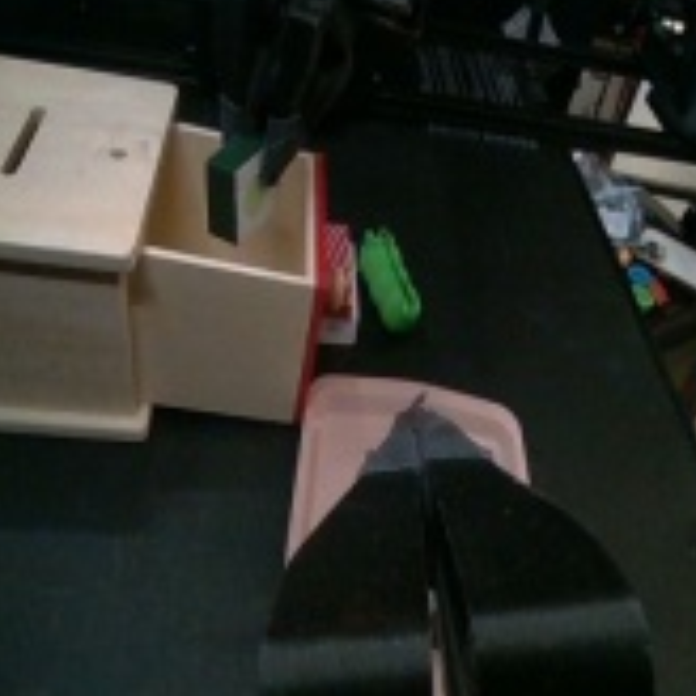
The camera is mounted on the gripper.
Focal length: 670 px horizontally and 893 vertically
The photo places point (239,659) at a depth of 34.2 cm.
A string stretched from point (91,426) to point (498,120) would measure 51.6 cm.
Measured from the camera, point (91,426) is 41.3 cm away.
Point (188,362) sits 41.4 cm from the camera.
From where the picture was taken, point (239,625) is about 35.3 cm away.
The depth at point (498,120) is 74.2 cm.
